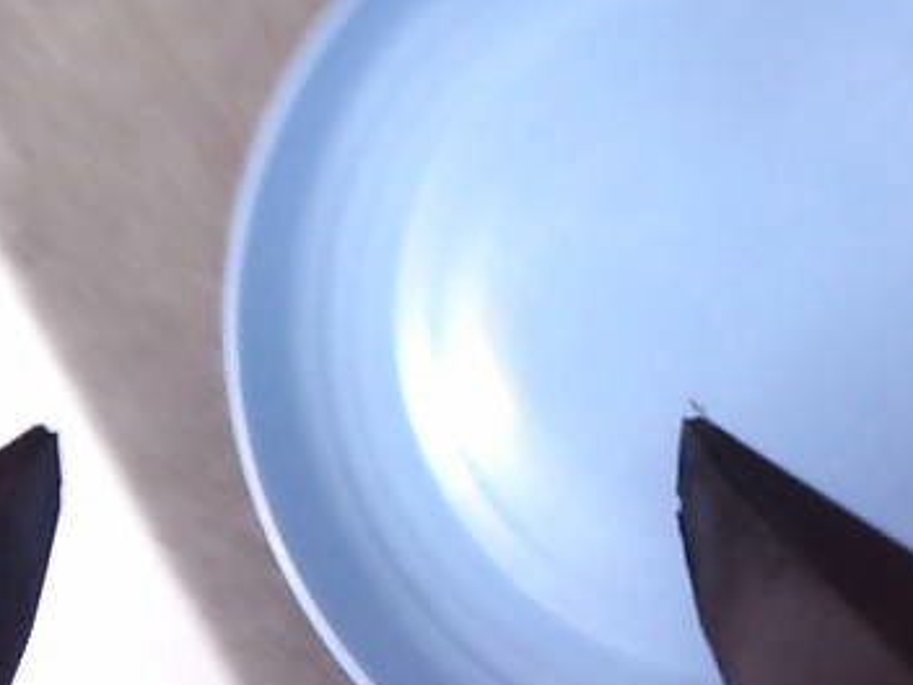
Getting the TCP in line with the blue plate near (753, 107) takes 77 millimeters to the right and 1 millimeter up.
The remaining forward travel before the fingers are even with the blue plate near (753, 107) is 121 millimeters.
